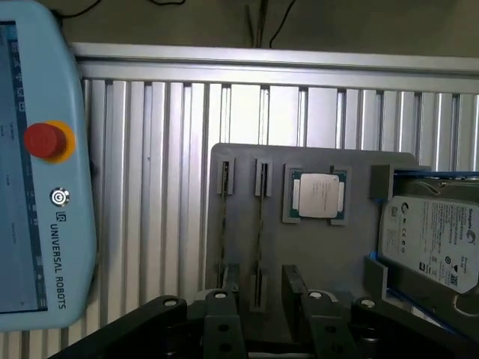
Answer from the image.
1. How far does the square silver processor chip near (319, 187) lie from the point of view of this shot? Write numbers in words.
Two hundred eighty-two millimetres.
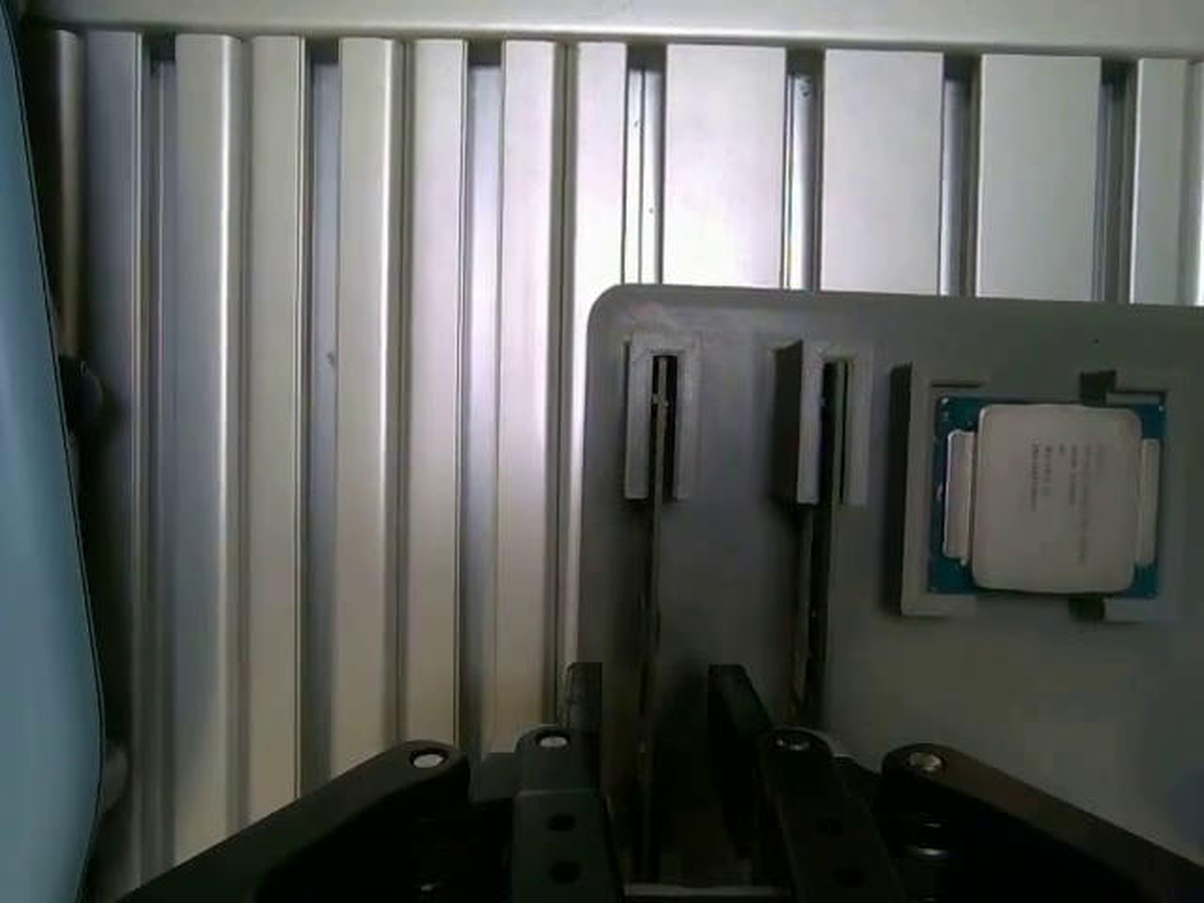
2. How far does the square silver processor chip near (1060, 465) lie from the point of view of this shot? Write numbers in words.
One hundred sixty-four millimetres.
